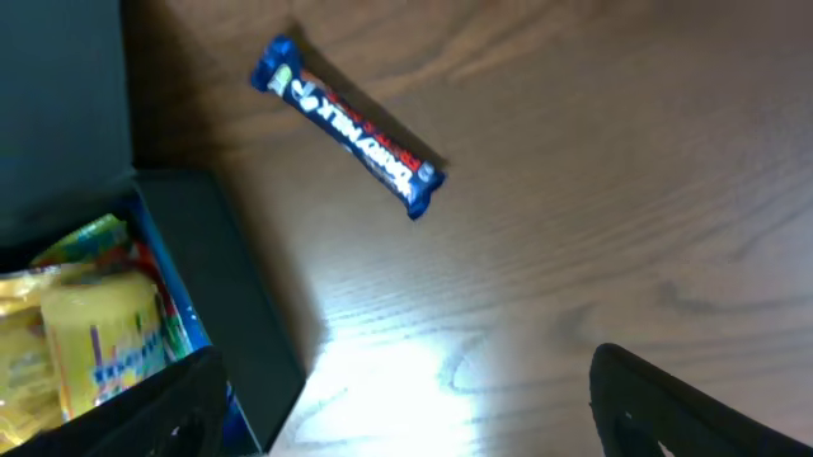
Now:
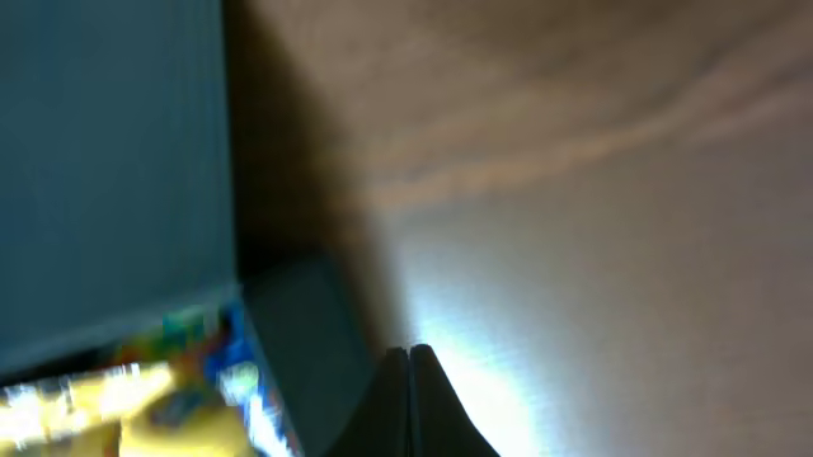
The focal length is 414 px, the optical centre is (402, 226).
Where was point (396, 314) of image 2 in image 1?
[269, 214]
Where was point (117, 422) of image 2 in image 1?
[36, 305]
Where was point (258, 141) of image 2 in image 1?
[154, 84]
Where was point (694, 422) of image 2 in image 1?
[477, 273]
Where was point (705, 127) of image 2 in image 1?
[462, 68]
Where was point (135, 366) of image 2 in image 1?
[53, 266]
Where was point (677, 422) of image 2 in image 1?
[467, 275]
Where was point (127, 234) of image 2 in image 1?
[44, 140]
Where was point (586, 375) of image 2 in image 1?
[405, 247]
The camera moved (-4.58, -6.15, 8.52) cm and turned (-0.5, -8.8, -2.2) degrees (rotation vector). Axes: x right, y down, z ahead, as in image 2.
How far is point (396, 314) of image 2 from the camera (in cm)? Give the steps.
Same point in image 1: (269, 214)
Lens distortion: small
Without the rotation = (269, 214) rotated by (0.5, 8.8, 2.2) degrees = (337, 207)
Parallax in y = 207 - 314 = -107 px
Pixels from centre = 207 - 226 = -19 px
Depth = (focal length * move down - pixels from centre * move ahead) / parallax = (414 * (-6.15) - (-19) * 8.52) / (-107) = (-2546.1 - (-161.88)) / (-107) = -2384.22 / (-107) = 22.3 cm
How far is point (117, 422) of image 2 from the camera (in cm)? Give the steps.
Same point in image 1: (36, 305)
Lens distortion: small
Without the rotation = (36, 305) rotated by (0.5, 8.8, 2.2) degrees = (135, 281)
Parallax in y = 281 - 422 = -141 px
Pixels from centre = 281 - 226 = 55 px
Depth = (focal length * move down - pixels from centre * move ahead) / parallax = (414 * (-6.15) - 55 * 8.52) / (-141) = (-2546.1 - 468.6) / (-141) = -3014.7 / (-141) = 21.4 cm
